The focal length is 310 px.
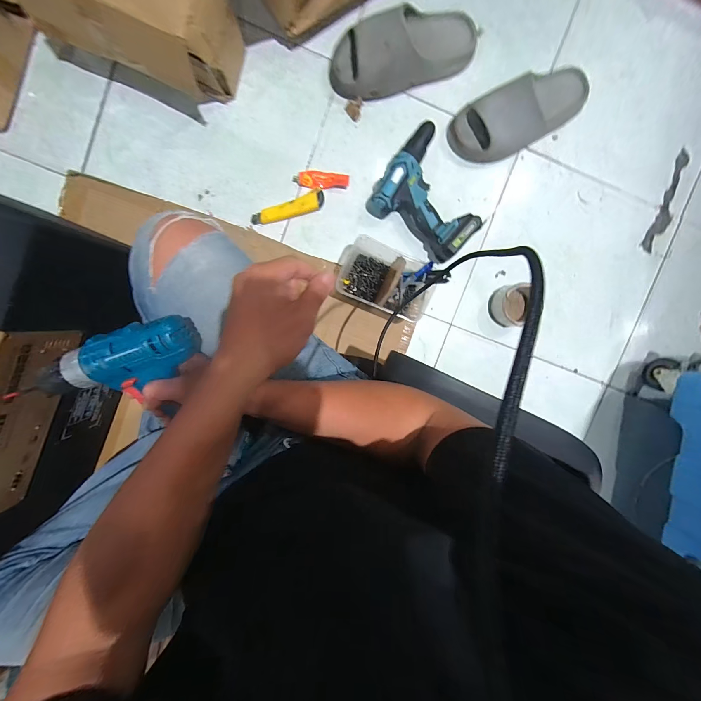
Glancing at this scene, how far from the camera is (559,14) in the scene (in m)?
0.639

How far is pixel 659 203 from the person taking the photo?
683 mm

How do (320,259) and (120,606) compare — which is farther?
(320,259)

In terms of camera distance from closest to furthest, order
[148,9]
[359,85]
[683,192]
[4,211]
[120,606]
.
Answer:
1. [120,606]
2. [4,211]
3. [148,9]
4. [359,85]
5. [683,192]

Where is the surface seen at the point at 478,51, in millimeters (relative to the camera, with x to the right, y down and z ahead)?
(261, -611, 628)

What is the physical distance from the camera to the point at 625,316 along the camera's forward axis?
701mm

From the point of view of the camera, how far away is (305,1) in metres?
0.546

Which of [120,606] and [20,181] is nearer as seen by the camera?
[120,606]

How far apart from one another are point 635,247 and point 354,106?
2.230ft

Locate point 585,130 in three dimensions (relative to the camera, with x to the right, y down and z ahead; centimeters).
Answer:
(50.4, -47.2, 65.9)

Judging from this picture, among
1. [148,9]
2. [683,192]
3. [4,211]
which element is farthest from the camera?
[683,192]

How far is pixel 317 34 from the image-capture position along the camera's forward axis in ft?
2.032

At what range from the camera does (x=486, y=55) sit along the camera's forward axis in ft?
2.078

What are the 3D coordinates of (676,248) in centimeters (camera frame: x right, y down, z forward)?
(73.7, -23.1, 69.5)

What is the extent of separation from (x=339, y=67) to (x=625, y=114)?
623 mm

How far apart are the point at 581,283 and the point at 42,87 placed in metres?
1.180

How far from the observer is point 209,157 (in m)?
0.621

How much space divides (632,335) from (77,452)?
120.3 cm

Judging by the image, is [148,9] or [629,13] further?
[629,13]

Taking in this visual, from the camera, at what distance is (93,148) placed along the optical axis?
61.5 centimetres

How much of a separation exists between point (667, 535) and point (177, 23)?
124.1 cm

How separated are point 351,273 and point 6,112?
73.5 centimetres

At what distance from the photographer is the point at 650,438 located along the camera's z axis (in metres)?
0.695
